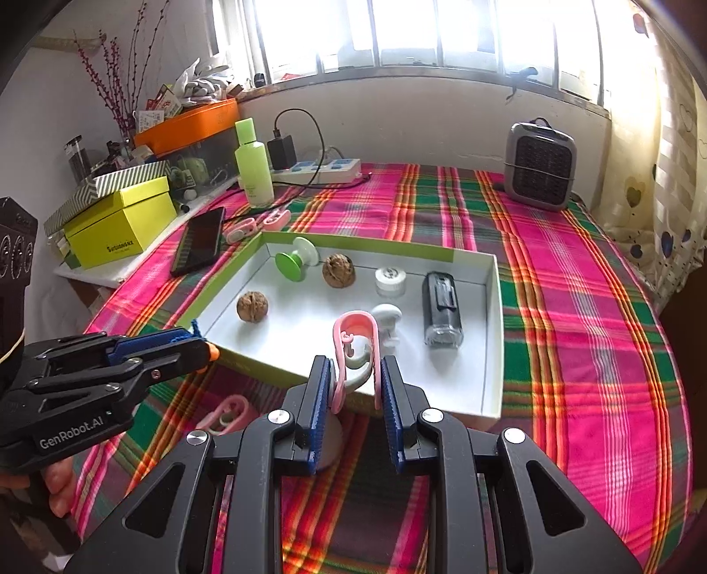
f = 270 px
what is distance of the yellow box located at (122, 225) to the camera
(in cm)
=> 35.0cm.
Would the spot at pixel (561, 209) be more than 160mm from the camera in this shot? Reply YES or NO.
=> YES.
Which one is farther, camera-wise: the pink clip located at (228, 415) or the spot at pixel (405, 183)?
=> The spot at pixel (405, 183).
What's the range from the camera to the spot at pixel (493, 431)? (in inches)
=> 5.6in.
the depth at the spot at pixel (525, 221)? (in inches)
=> 12.5in.
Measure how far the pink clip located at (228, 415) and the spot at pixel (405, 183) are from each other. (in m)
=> 0.427m.
